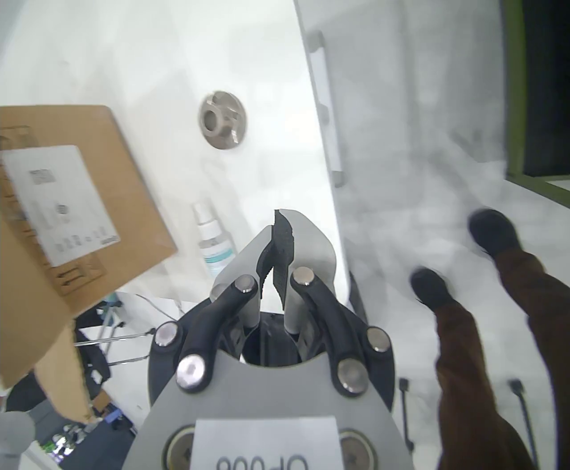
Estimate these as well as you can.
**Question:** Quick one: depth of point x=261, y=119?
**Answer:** ~20.6 centimeters.

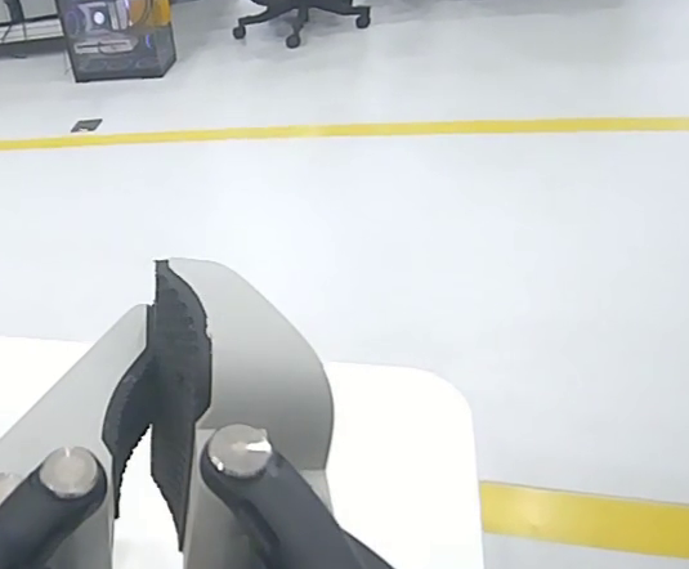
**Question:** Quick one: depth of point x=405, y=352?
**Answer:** ~145.7 centimeters.

